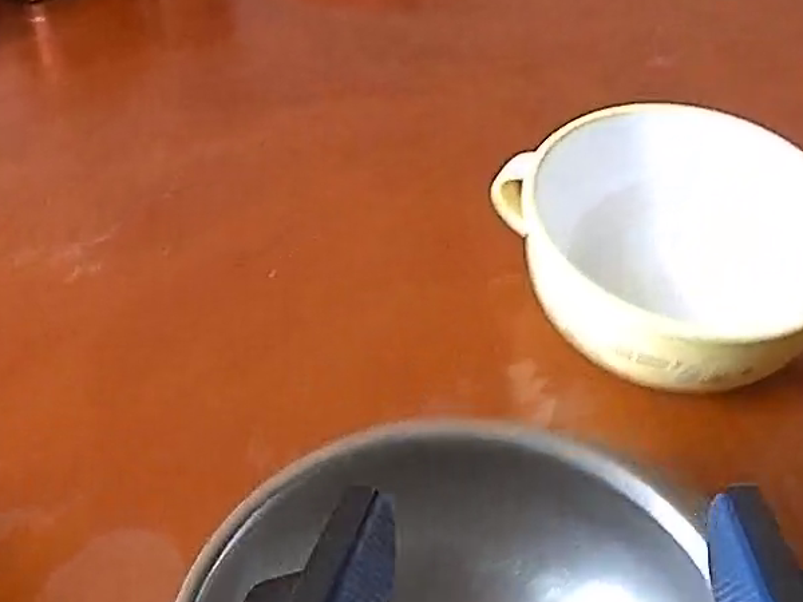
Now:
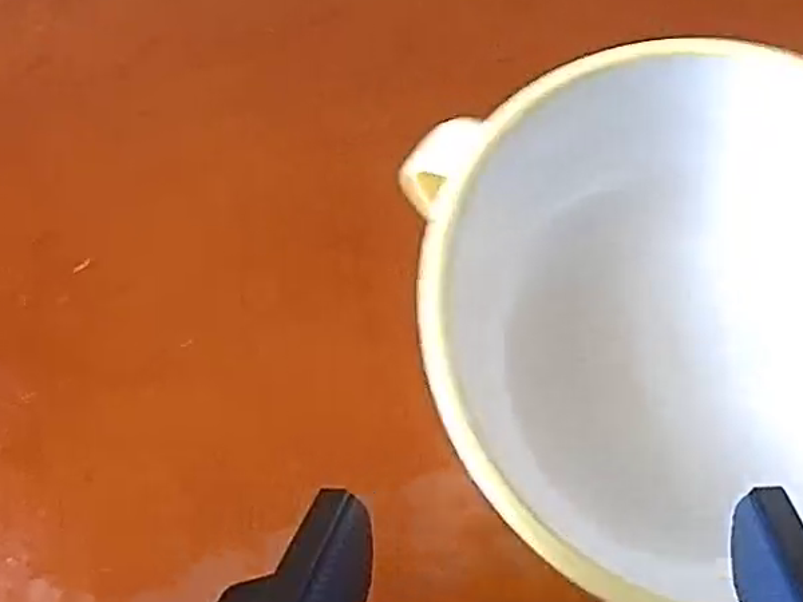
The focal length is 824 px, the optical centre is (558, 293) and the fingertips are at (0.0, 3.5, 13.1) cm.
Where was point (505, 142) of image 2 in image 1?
[544, 166]
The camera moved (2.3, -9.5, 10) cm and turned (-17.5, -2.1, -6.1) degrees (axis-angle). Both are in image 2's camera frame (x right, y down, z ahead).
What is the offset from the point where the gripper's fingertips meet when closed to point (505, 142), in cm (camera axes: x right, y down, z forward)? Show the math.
Match in image 1: (544, 166)
Lens distortion: small
With the camera's turn undone = (544, 166) rotated by (17.5, 2.1, 6.1) degrees = (604, -112)
Shift in y = -112 − 142 = -254 px
Pixels from centre = -112 − 293 = -405 px
Depth = (focal length × move down − pixels from centre × move ahead) / shift = (824 × (-9.5) − (-405) × 10) / (-254) = (-7828 − (-4050)) / (-254) = -3778 / (-254) = 14.9 cm
Right of the camera = (x − centre x) × depth / focal length = (505 − 558) × 14.9 / 824 = -1.0 cm
Down from the camera = (y − centre y) × depth / focal length = (142 − 293) × 14.9 / 824 = -2.7 cm
Offset = (right, down, depth) − fingertips = (-1.0, -2.7, 14.9) − (0.0, 3.5, 13.1) = (-1.0, -6.2, 1.8) cm
Between the fingers? no
